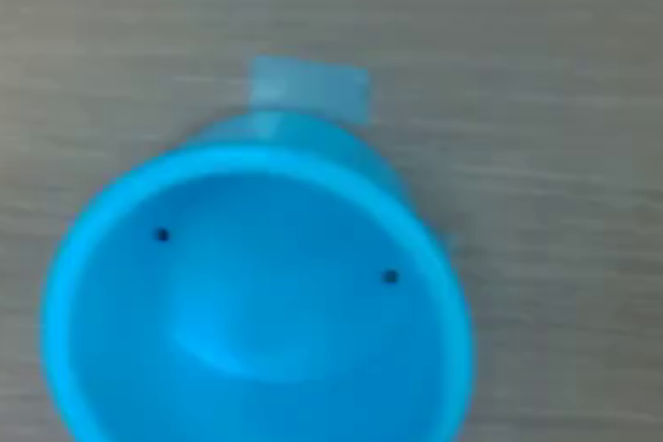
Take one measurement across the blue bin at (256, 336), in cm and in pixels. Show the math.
True span ≈ 9.7 cm
Edge pixels: (58, 407), (431, 235)
Span in the image = √((431 - 58)² + (407 - 235)²) = 411 px
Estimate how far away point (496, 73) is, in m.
0.292
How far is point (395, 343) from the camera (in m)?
0.301
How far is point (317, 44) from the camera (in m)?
0.293
